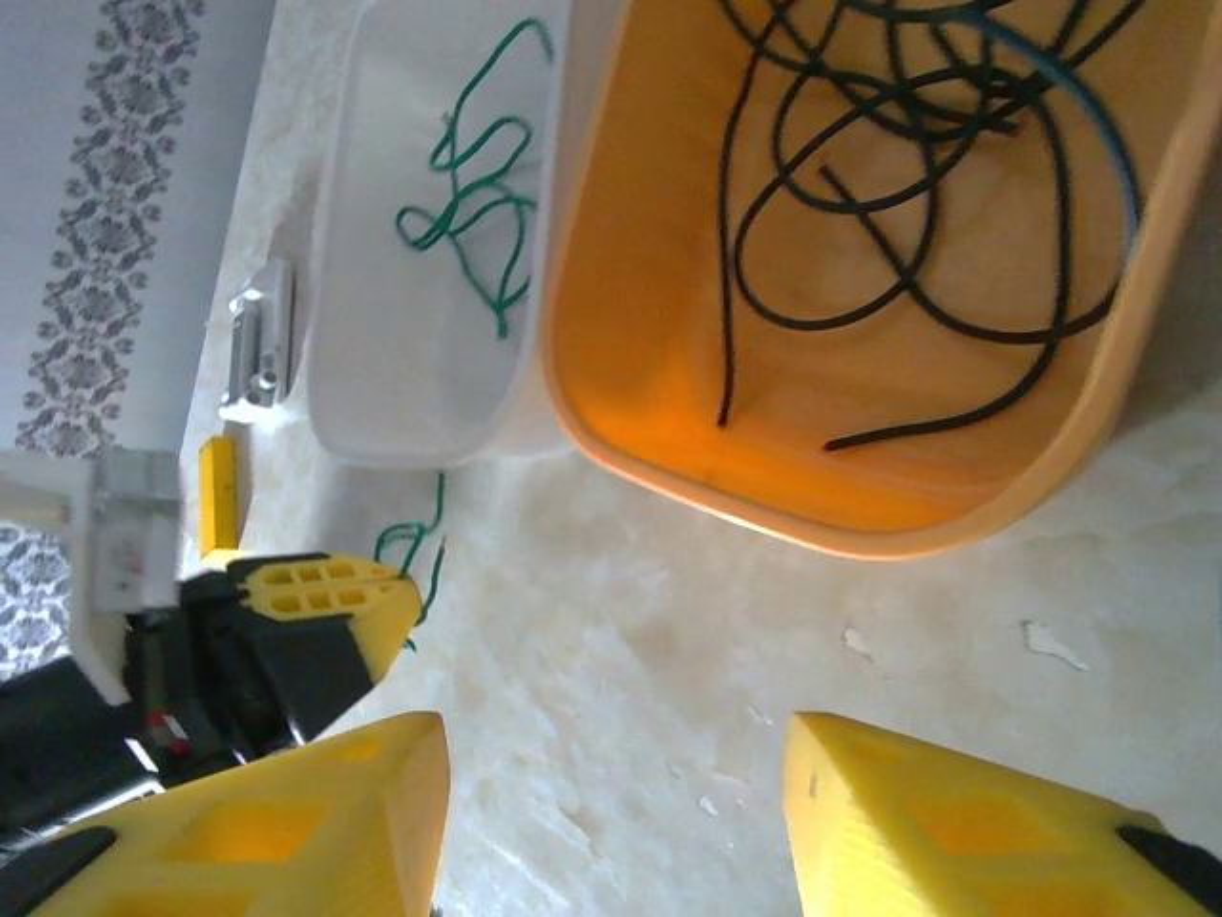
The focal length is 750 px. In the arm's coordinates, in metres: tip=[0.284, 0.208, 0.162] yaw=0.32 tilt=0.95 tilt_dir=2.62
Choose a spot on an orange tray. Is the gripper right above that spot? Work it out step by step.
Orange tray: pixel (650, 413)
Spot straight below the gripper: (992, 675)
Error right in the image ≈ -0.091 m
Error up in the image ≈ 0.084 m
Image right, in the arm's axes = (cos(yaw), sin(yaw)) = (cos(0.32), sin(0.32)) = (0.949, 0.315)
Image up, in the arm's axes = (-sin(yaw), cos(yaw)) = (-0.315, 0.949)
Move = error right × image right + error up × image up = -0.091 × (0.949, 0.315) + 0.084 × (-0.315, 0.949) = (-0.113, 0.051) m
Goal = tip + move = (0.284, 0.208) + (-0.113, 0.051) = (0.171, 0.259) m
Distance to move = √((-0.113)² + 0.051²) = 0.124 m
Lined up (within 0.02 m)? 0.124 ≥ 0.02, so no
